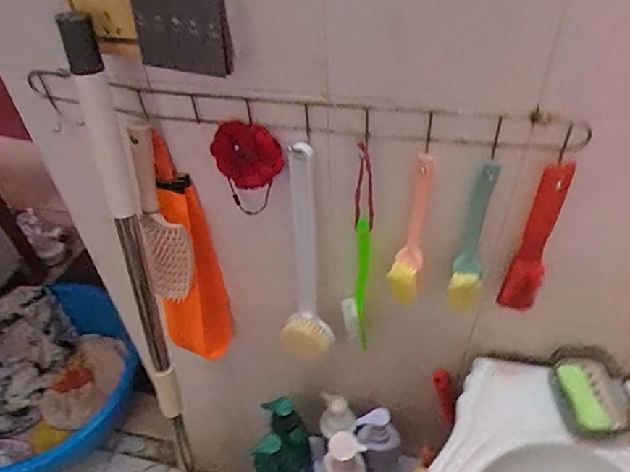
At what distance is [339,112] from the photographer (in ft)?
1.71

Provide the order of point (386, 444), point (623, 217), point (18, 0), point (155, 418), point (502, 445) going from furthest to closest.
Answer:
1. point (155, 418)
2. point (386, 444)
3. point (502, 445)
4. point (623, 217)
5. point (18, 0)

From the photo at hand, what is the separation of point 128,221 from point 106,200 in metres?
0.17

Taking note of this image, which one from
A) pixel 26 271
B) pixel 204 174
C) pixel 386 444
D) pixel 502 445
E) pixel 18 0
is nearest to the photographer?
pixel 18 0

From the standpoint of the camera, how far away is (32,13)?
49.8 centimetres

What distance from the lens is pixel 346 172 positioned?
57.3 cm

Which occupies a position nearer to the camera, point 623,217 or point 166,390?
point 623,217

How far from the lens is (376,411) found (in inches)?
32.02

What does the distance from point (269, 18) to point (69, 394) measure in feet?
4.23

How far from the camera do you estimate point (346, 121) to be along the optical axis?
0.53 m

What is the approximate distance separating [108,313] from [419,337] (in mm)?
1046

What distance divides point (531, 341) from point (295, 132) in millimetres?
418

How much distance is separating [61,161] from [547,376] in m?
0.70

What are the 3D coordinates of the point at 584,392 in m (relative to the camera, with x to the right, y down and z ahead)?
(0.347, 0.202, 0.656)

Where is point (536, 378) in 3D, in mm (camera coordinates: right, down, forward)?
(298, 193, 688)

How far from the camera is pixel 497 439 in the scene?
25.00 inches

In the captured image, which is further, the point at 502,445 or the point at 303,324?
the point at 303,324

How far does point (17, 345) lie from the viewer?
1387 mm

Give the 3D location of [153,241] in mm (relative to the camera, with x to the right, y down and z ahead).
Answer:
(-199, 7, 628)

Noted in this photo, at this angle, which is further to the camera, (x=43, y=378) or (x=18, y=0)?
(x=43, y=378)

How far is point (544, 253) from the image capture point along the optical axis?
58.1 centimetres

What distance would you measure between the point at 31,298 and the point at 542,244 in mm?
1336

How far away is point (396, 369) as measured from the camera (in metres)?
0.87
